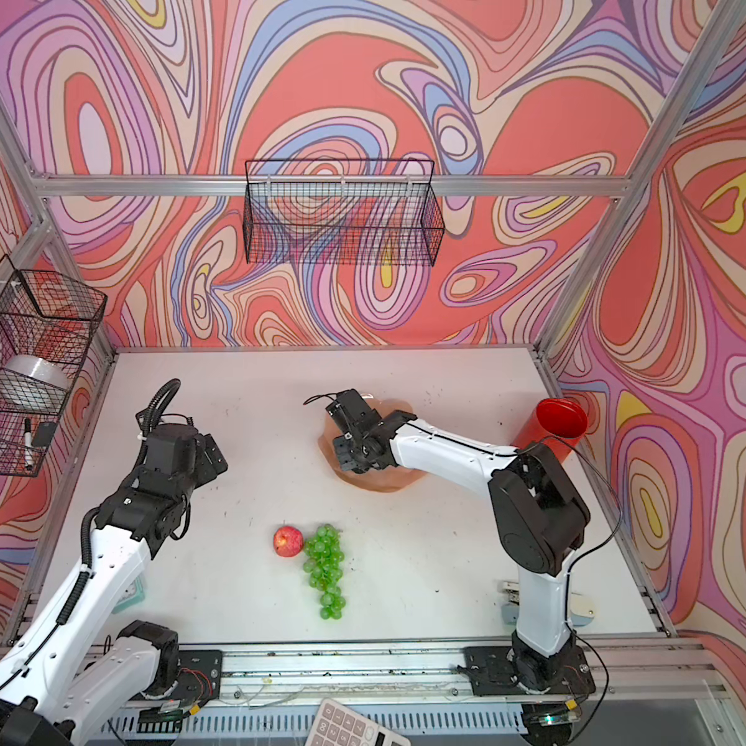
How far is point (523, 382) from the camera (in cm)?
117.9
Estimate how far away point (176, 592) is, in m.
0.846
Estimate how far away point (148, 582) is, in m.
0.851
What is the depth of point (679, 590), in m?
0.838
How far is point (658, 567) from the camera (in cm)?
88.1
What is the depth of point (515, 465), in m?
0.546
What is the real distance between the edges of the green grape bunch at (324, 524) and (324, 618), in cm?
15.9
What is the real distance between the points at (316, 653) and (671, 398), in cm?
78.7
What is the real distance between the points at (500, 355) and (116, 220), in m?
1.026
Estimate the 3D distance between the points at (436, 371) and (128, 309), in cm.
81.9
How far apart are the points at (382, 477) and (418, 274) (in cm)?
50.5
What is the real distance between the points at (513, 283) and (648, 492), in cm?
55.3
